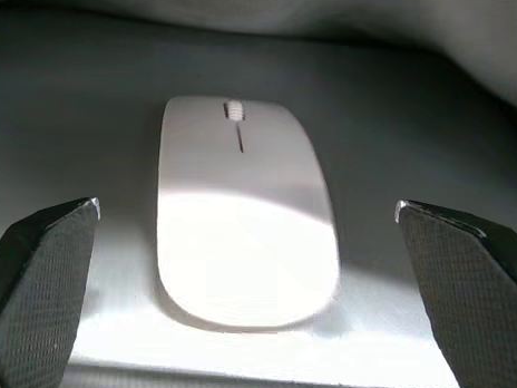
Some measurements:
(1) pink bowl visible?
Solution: nope
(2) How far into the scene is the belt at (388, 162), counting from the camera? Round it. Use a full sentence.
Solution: This photo doesn't show any belt.
(3) The mouse at (245, 211) less wide than 100 mm?
Solution: yep
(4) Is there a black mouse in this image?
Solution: nope
